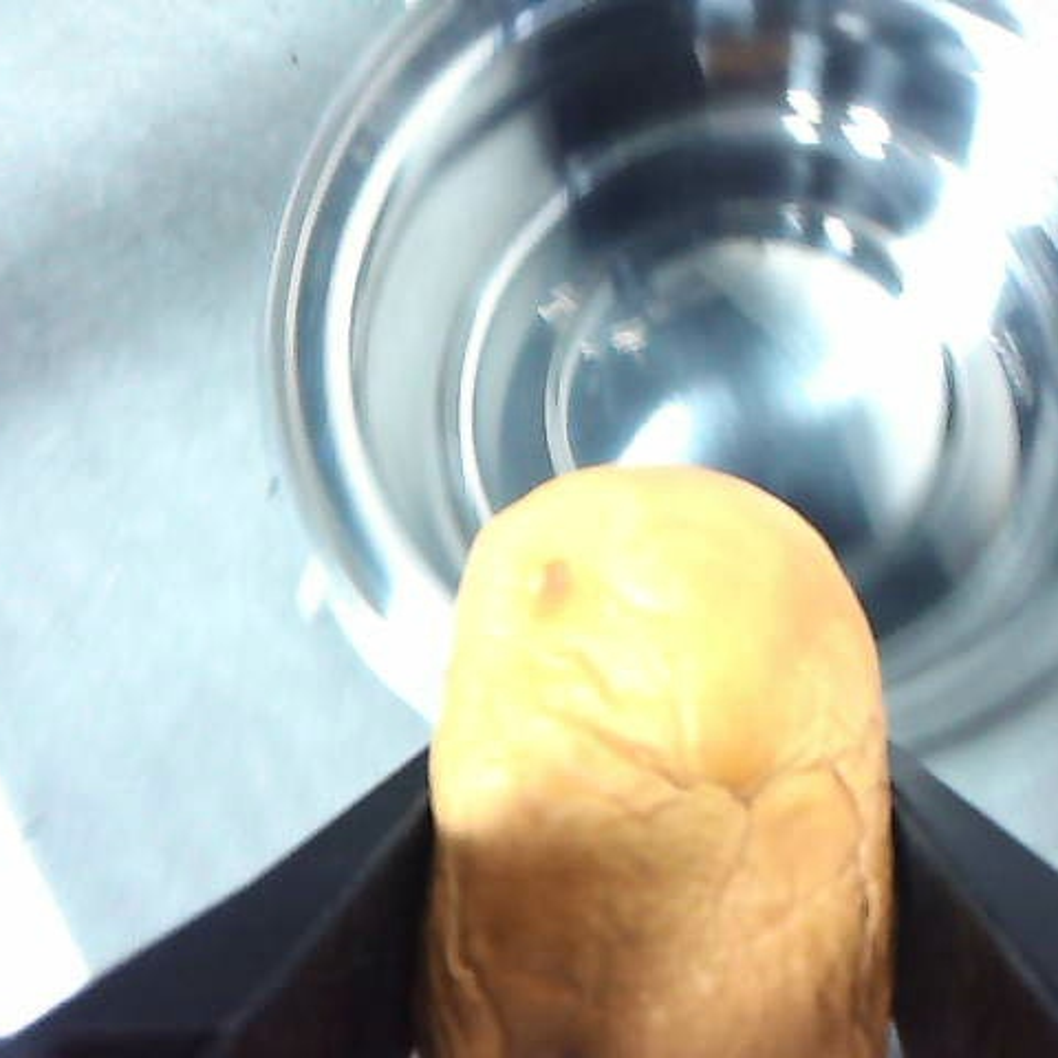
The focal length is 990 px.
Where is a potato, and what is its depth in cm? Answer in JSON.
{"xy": [662, 772], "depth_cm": 8.5}
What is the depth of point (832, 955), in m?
0.09
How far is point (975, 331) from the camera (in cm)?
30.3
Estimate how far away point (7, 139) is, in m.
0.41
